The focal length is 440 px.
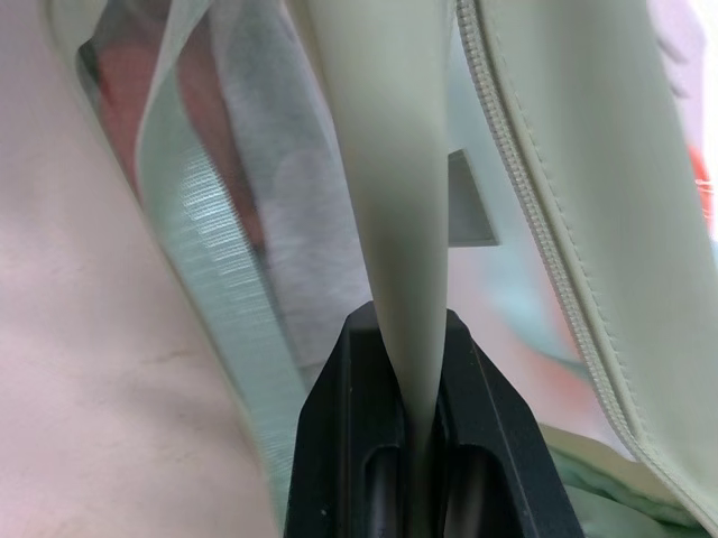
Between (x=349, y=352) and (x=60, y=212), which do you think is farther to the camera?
(x=60, y=212)

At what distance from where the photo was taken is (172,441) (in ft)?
0.515

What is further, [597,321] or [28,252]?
[28,252]

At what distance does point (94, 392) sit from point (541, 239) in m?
0.146

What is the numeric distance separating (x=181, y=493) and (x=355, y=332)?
0.128 metres

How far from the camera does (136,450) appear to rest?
0.496 ft

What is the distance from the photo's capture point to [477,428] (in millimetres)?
59

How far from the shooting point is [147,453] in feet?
0.501

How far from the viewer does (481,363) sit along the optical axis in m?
0.067

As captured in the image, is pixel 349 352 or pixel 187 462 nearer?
pixel 349 352

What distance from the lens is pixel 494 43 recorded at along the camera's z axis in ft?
0.258

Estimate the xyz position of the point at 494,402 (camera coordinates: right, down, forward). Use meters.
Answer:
(0.020, 0.019, 0.062)

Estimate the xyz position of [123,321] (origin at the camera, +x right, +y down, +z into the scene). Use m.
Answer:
(-0.080, 0.018, 0.152)

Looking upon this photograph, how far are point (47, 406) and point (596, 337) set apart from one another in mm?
159

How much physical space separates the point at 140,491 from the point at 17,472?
0.037m

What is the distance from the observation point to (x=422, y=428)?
2.53 inches

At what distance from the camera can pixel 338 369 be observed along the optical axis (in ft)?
0.220

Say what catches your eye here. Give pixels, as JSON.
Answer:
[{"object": "zipper", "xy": [527, 213]}]
